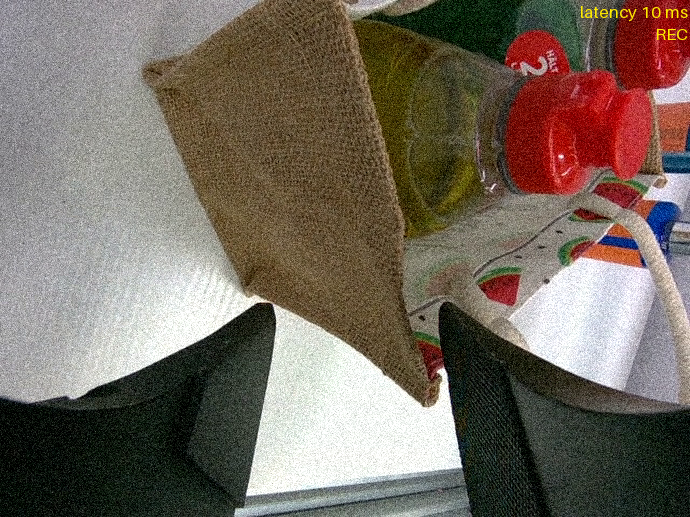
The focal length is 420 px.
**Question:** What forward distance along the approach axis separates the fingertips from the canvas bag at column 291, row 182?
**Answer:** 4.9 cm

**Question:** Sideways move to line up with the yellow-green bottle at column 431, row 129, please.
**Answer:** right: 2.2 cm

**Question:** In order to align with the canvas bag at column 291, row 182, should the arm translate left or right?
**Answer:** left

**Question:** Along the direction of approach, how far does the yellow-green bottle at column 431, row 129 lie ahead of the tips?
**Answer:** 2.3 cm

